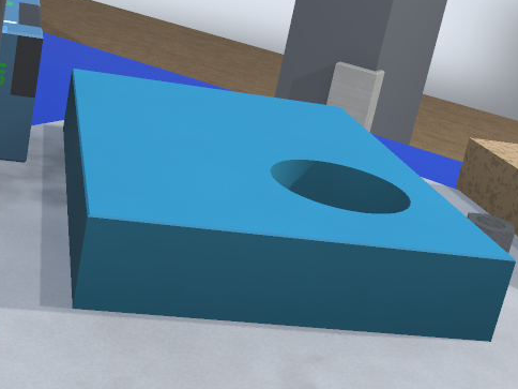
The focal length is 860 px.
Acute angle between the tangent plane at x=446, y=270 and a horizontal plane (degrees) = 90°
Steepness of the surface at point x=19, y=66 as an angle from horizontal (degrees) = 90°
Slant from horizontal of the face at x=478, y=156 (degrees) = 90°
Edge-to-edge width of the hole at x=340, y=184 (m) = 0.043 metres
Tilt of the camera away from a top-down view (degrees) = 71°
